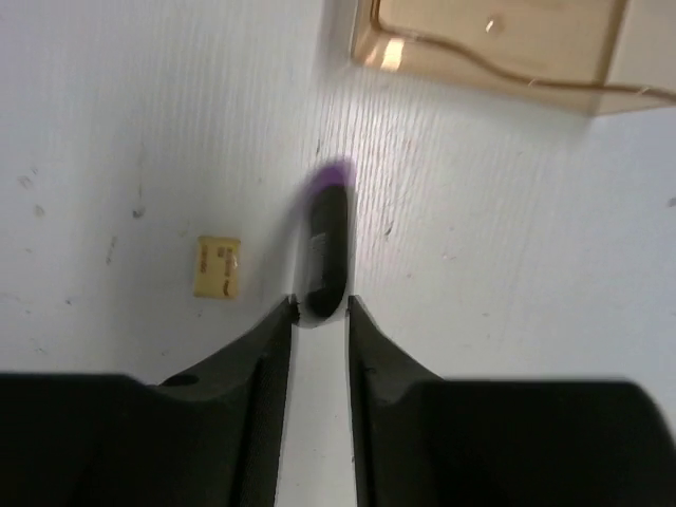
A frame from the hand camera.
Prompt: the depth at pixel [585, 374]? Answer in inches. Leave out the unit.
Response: 11.3

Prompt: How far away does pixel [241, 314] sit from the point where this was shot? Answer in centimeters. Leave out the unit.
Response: 24.3

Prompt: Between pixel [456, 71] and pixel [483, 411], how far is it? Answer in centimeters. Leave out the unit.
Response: 23.9

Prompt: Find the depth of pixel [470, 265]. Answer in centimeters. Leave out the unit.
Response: 25.7

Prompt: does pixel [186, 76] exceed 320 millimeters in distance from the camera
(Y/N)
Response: N

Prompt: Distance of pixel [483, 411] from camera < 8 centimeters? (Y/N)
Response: Y

